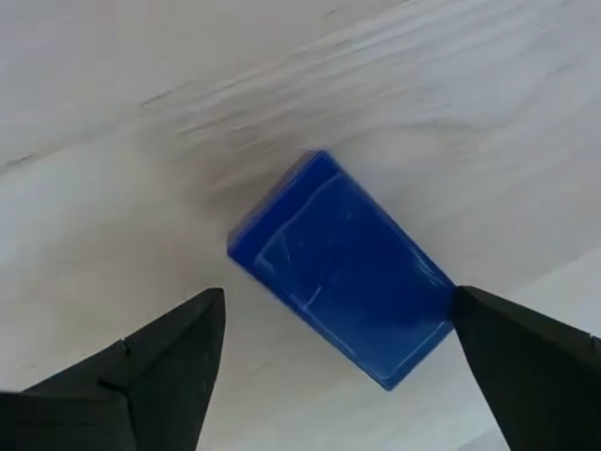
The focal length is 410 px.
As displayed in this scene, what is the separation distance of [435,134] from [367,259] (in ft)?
0.124

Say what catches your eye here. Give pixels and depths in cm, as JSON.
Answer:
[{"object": "dark blue block", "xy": [341, 281], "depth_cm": 9.9}]

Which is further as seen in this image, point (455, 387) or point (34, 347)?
point (455, 387)

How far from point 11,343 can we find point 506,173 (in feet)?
0.454

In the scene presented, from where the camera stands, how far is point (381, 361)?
10.5cm

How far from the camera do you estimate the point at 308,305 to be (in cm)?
9.8

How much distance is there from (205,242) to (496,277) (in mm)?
84

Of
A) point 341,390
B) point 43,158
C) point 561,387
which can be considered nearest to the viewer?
point 561,387

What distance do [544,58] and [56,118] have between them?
4.78 inches

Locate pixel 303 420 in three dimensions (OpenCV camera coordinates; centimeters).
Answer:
(0.1, 5.8, 12.0)

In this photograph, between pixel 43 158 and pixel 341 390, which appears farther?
pixel 341 390

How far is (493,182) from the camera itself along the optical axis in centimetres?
11.1

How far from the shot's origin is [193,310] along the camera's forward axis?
0.089 meters

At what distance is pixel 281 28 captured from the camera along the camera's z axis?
95mm

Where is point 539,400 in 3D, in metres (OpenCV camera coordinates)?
(0.044, 0.032, 0.074)

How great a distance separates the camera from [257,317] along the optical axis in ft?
0.363

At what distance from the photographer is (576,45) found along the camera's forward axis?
0.106m

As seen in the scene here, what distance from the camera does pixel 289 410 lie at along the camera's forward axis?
0.119 metres
